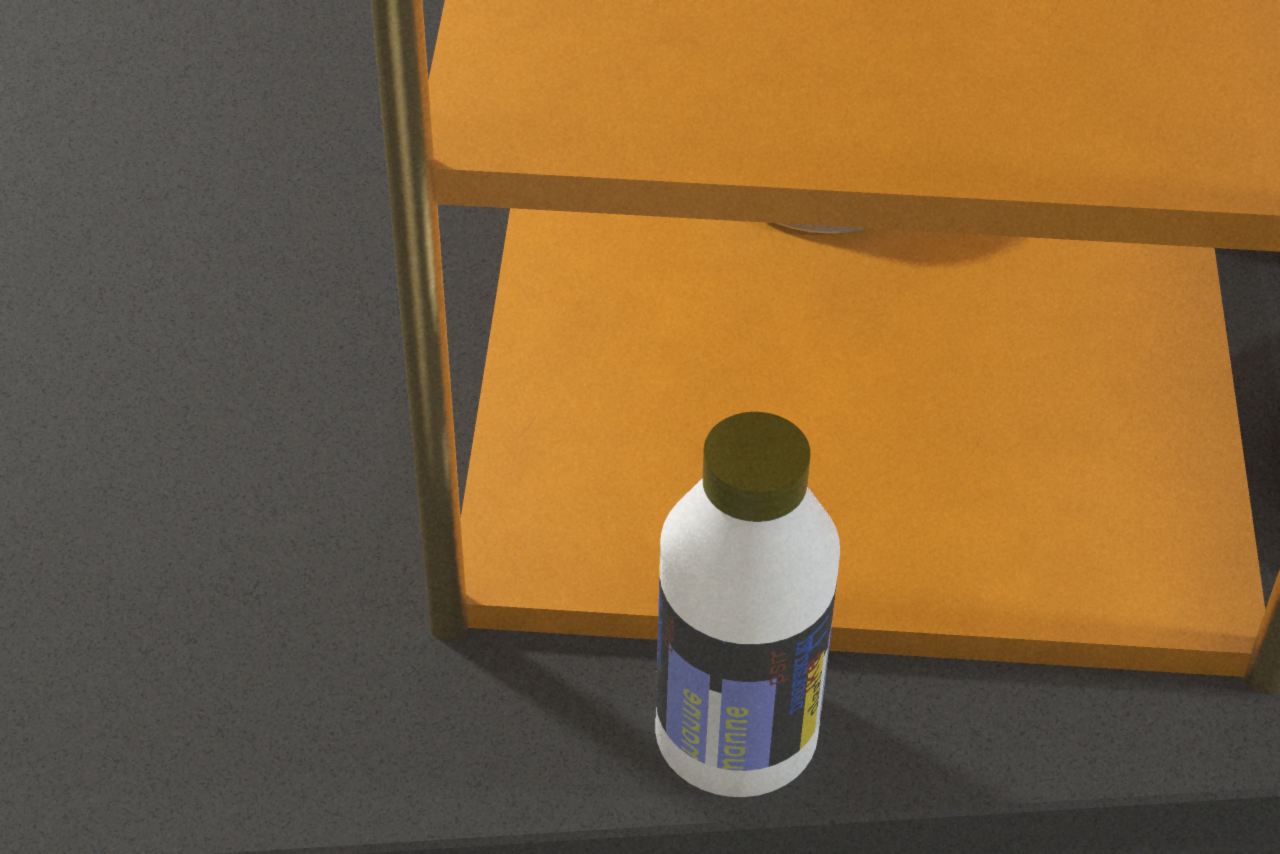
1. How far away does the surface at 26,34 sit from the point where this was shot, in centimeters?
97.8 cm.
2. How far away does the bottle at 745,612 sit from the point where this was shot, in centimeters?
65.6 cm.
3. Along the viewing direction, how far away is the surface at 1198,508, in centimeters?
79.1 cm.
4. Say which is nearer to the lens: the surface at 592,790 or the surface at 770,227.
The surface at 592,790.
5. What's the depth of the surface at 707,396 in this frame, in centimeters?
82.4 cm.
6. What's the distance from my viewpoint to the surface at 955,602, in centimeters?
76.3 cm.
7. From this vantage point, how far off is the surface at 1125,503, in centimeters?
79.2 cm.
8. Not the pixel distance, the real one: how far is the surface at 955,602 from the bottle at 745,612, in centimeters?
13.0 cm.
